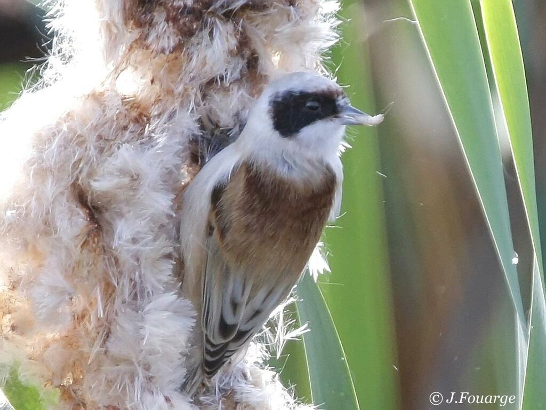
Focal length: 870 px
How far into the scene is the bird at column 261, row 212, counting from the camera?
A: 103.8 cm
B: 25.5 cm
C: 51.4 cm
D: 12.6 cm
B: 25.5 cm
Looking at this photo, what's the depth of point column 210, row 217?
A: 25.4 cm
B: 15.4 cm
A: 25.4 cm
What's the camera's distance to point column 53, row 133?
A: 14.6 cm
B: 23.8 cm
B: 23.8 cm
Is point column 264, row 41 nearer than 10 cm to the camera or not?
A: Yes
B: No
B: No
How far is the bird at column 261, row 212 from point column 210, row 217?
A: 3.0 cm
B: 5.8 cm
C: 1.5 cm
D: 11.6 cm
C: 1.5 cm
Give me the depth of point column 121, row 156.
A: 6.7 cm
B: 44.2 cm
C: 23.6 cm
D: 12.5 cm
C: 23.6 cm
